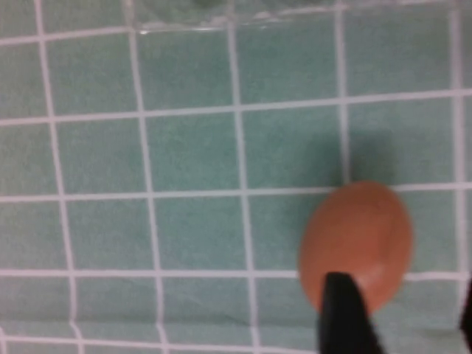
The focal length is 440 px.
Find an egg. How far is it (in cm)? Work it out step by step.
Location: (358, 235)
Edge pixels: (301, 243), (411, 249)
Apparent span = sqrt((411 - 301)^2 + (249 - 243)^2) = 110 px
Actual span ≈ 5.0 cm
Depth = focal length * actual span / apparent span = 440 * 5.0 / 110 = 20.0 cm
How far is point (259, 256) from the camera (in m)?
0.243
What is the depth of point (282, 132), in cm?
22.6
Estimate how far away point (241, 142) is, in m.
0.230
